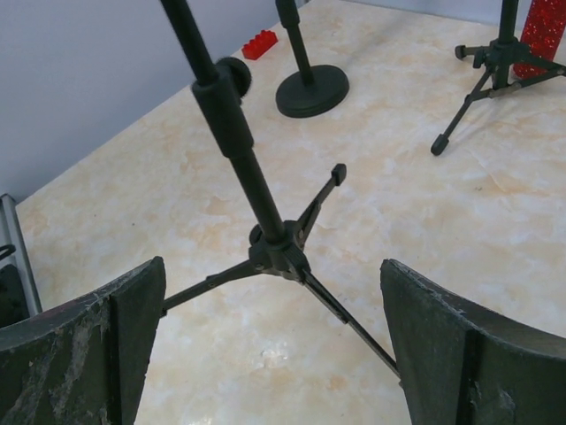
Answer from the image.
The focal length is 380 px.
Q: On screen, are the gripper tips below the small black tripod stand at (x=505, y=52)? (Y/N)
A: Y
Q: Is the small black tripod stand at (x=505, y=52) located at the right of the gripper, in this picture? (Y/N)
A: Y
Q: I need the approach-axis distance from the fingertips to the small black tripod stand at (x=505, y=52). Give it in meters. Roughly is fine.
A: 0.30 m
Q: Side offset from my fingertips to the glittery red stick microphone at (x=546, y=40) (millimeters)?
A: 287 mm right
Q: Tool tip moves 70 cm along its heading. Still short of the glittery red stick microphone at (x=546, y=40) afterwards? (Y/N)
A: N
